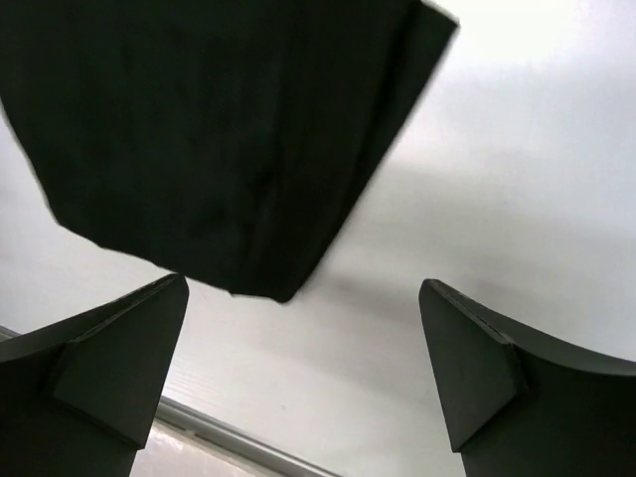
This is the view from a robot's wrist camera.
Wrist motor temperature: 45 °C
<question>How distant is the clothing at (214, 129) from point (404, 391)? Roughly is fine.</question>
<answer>210 millimetres</answer>
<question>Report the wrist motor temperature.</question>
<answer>The wrist motor temperature is 45 °C.</answer>
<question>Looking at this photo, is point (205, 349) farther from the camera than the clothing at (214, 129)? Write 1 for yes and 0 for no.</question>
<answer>1</answer>
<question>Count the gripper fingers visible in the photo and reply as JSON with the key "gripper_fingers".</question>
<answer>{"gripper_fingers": 2}</answer>
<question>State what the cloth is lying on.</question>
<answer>The cloth is lying on a smooth white surface.</answer>
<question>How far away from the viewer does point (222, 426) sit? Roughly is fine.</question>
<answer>338 millimetres</answer>
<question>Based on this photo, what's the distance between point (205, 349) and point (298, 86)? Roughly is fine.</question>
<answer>217 millimetres</answer>
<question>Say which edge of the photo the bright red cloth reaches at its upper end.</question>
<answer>The cloth is black, not bright red, and it reaches the top edge.</answer>
